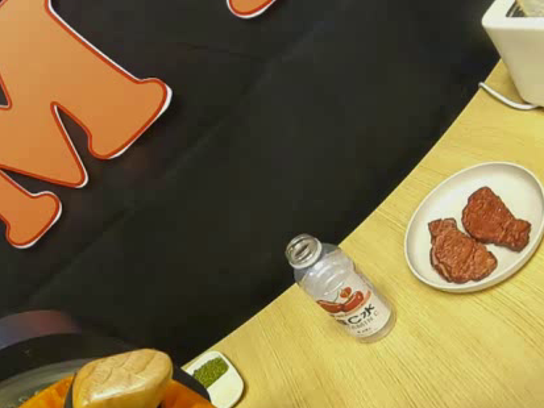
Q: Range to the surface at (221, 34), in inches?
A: The surface at (221, 34) sits about 22.9 in away.
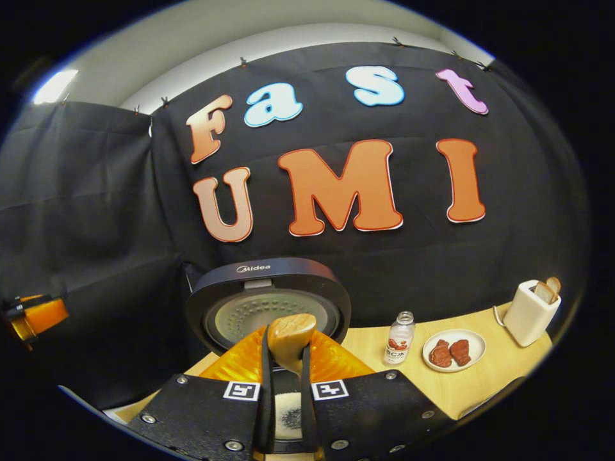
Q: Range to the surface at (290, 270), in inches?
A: The surface at (290, 270) sits about 8.4 in away.
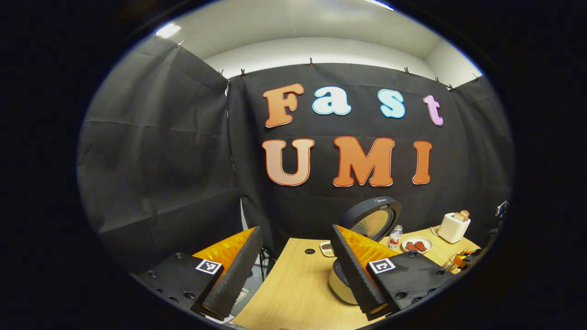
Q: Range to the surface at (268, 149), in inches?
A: The surface at (268, 149) sits about 36.6 in away.
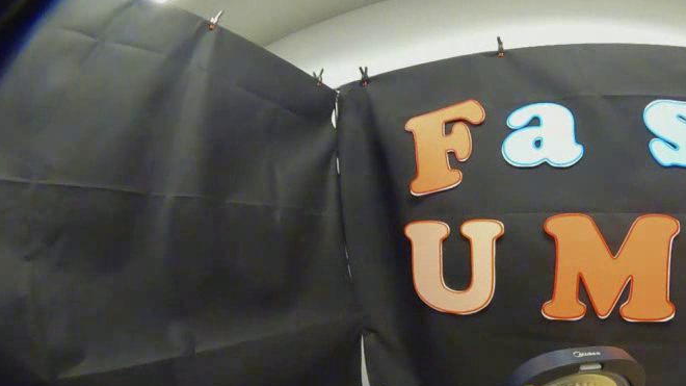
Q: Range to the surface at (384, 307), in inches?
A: The surface at (384, 307) sits about 42.7 in away.
